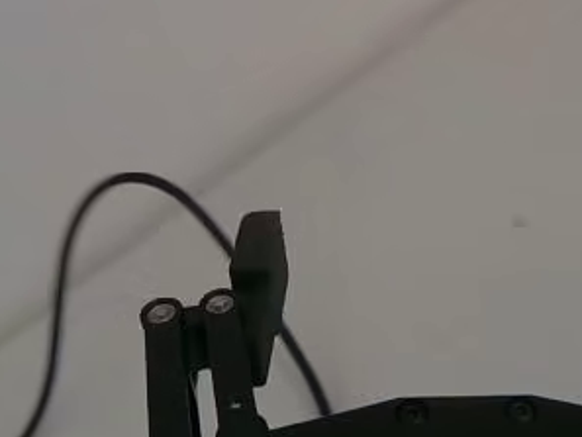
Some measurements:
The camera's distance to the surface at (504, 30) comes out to 0.47 metres.
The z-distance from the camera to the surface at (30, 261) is 0.47 metres.
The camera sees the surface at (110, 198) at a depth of 0.48 metres.
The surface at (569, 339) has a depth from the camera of 0.30 metres.
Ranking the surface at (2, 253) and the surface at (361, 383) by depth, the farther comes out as the surface at (2, 253).
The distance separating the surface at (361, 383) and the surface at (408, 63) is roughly 0.23 metres.
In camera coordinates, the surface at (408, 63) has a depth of 0.49 metres.
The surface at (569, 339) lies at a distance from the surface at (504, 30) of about 0.24 metres.
